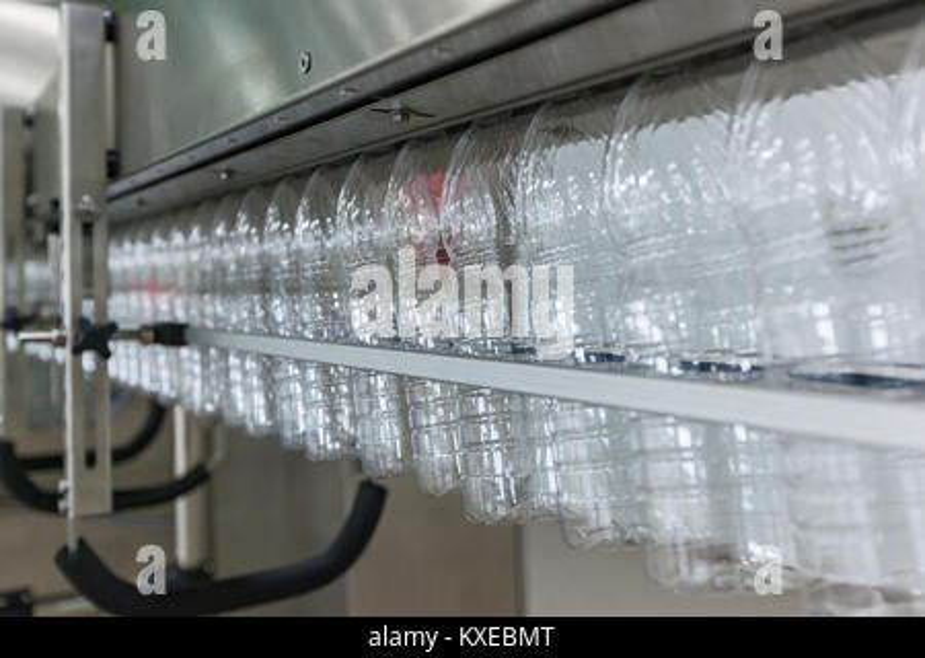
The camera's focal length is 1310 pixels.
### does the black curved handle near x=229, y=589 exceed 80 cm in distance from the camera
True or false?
true

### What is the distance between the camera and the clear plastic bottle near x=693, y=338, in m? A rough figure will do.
0.74

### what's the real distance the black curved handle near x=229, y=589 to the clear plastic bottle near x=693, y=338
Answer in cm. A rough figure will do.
53

